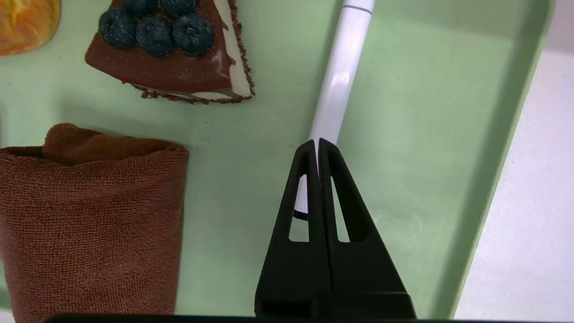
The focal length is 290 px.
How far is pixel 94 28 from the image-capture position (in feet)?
0.576

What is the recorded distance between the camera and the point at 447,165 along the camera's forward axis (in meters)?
0.175

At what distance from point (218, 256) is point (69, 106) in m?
0.134

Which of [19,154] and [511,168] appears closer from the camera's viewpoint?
[19,154]

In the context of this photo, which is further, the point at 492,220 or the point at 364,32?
the point at 492,220

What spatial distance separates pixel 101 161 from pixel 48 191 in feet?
0.076

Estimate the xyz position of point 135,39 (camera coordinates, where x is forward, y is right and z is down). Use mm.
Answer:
(123, -66, -54)

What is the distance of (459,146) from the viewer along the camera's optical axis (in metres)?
0.172

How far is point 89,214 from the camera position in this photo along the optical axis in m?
0.129

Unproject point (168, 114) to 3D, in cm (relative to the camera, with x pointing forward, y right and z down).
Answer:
(18.0, -7.5, -3.2)

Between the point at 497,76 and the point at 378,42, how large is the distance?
7.0 centimetres

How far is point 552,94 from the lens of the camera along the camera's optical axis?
167 mm

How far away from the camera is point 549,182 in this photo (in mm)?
174

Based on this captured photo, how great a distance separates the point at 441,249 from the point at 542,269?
65 millimetres

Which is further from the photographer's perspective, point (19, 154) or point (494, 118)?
point (494, 118)

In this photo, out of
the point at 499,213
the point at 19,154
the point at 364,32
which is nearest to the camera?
the point at 19,154

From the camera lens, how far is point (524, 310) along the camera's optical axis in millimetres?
186

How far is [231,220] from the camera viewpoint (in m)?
0.188

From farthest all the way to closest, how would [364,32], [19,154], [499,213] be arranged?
1. [499,213]
2. [364,32]
3. [19,154]

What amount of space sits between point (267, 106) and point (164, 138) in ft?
0.220

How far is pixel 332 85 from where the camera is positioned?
0.547 feet

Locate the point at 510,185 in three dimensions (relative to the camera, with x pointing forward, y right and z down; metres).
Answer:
(0.176, 0.134, 0.012)

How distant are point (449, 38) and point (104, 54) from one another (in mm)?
177
